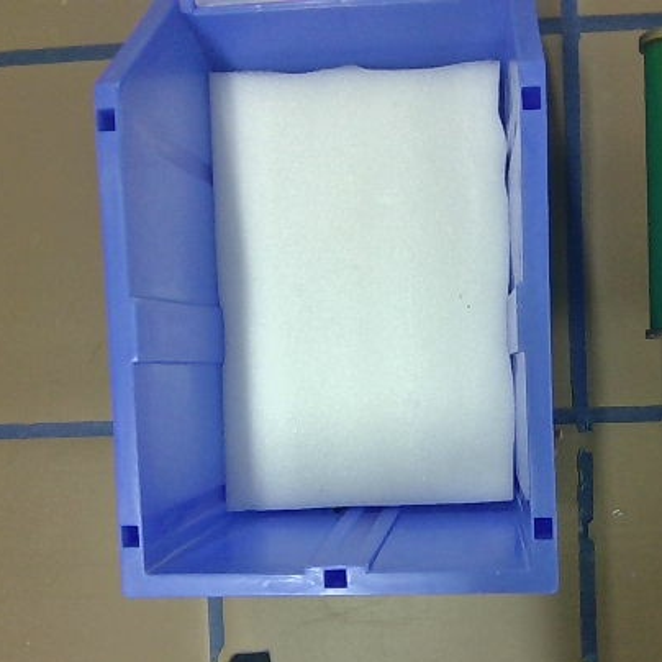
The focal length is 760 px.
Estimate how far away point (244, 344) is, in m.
0.45
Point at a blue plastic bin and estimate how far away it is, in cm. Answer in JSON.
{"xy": [185, 548], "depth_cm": 38.8}
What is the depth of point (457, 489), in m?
0.45
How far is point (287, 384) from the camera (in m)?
0.45
